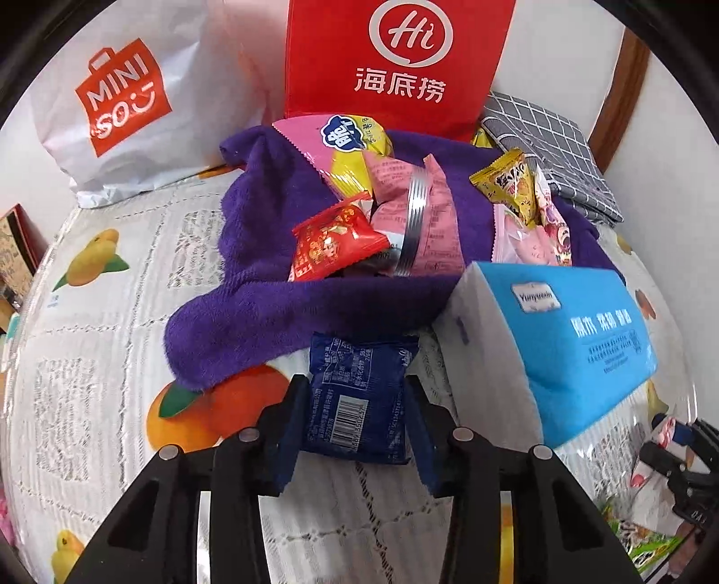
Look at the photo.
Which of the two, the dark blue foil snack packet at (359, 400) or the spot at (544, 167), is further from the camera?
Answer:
spot at (544, 167)
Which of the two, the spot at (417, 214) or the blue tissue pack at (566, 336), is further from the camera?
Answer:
spot at (417, 214)
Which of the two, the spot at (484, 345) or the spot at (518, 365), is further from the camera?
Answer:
spot at (484, 345)
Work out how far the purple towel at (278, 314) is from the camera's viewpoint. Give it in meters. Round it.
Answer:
0.12
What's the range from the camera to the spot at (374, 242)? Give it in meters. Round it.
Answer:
0.12
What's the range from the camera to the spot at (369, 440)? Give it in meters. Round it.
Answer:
0.11
